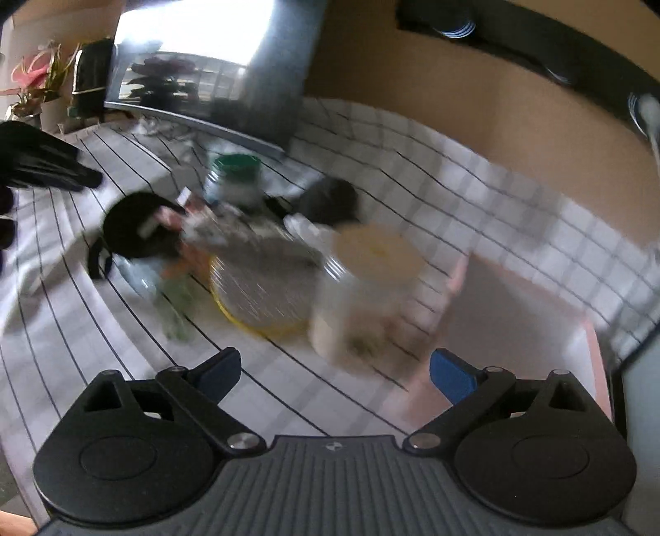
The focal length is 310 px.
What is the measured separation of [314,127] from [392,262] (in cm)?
34.0

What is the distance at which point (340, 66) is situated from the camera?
1.300 ft

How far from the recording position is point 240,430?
2.32 inches

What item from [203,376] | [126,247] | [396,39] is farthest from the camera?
[396,39]

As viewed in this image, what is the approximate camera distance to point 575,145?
0.267 meters

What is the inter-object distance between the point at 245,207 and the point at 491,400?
358 mm

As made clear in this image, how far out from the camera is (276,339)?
0.267 m

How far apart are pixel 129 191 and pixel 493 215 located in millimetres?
486

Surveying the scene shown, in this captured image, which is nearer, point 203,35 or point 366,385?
point 366,385

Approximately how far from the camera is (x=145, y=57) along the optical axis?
1.490 ft

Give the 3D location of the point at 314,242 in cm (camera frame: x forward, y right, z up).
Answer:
(32.9, -2.2, 4.0)

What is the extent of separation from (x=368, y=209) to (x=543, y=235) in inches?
9.51

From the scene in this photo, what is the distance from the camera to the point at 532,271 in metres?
0.358

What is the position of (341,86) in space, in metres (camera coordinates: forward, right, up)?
(0.410, 0.009, 0.298)

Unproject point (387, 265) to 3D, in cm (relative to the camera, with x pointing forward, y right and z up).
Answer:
(21.2, 3.6, 1.0)

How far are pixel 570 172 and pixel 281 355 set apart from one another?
1.300 ft

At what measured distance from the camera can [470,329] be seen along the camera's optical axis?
322mm

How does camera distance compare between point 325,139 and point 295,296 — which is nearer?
point 295,296

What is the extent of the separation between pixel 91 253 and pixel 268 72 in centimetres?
29.9

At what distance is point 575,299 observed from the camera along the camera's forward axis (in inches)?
12.63

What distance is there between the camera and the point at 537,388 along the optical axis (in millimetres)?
74

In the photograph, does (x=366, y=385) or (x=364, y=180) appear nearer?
(x=366, y=385)

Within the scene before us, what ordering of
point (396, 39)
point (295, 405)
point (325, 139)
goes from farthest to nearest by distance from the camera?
1. point (325, 139)
2. point (396, 39)
3. point (295, 405)
